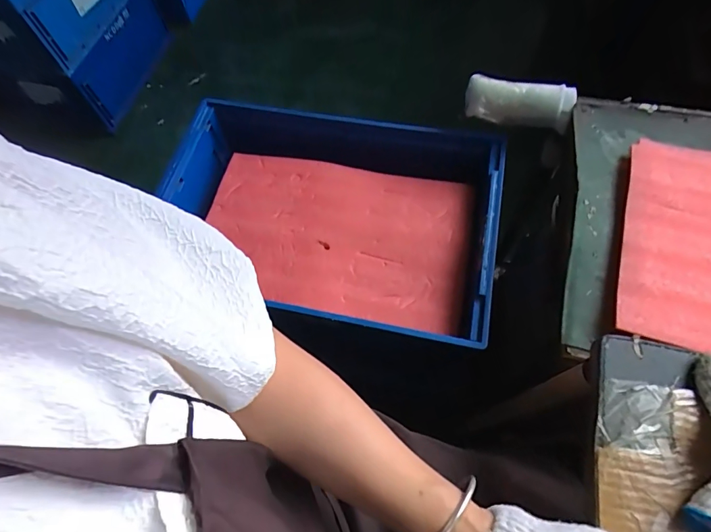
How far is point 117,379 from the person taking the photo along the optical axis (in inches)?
6.95

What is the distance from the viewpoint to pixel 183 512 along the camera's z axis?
172 millimetres

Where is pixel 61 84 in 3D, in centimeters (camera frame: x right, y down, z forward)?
(-83.9, -51.9, 119.6)

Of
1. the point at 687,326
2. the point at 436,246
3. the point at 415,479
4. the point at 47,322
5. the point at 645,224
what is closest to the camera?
the point at 47,322

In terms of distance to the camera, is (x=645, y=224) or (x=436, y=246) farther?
(x=436, y=246)

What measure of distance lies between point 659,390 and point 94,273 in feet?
1.24

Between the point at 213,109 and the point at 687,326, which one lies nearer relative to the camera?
the point at 687,326

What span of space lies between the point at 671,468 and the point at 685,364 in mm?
81

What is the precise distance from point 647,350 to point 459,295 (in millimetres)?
285

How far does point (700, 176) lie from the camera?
0.51 metres

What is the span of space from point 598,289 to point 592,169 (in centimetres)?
16.3

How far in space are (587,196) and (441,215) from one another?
22.5 centimetres

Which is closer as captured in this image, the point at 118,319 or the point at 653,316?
the point at 118,319

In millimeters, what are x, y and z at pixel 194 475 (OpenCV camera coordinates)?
(-67, 88, 175)

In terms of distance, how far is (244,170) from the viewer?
0.76 m

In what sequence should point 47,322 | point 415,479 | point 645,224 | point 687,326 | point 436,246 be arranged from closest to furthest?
point 47,322 < point 415,479 < point 687,326 < point 645,224 < point 436,246

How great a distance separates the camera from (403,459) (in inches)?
11.27

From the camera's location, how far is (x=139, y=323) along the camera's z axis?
17.2cm

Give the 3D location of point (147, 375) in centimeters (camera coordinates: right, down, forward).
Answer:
(-9.1, 4.8, 18.4)

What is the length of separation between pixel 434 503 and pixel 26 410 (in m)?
0.23

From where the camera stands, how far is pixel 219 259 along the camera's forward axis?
265 millimetres

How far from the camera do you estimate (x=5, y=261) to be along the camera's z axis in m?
0.14

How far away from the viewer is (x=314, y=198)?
0.70m
